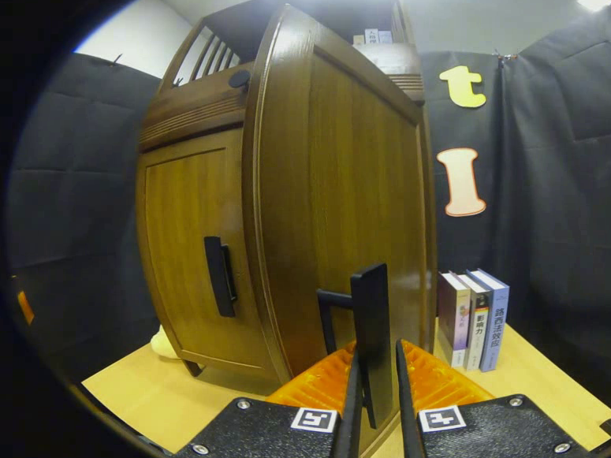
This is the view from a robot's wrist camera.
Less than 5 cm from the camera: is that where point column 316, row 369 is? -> no
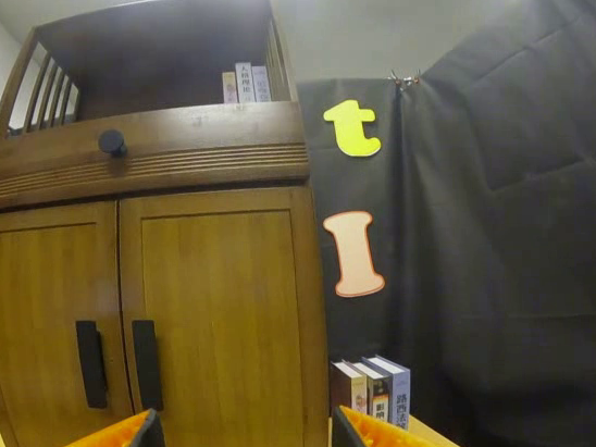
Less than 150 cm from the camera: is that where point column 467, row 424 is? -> yes
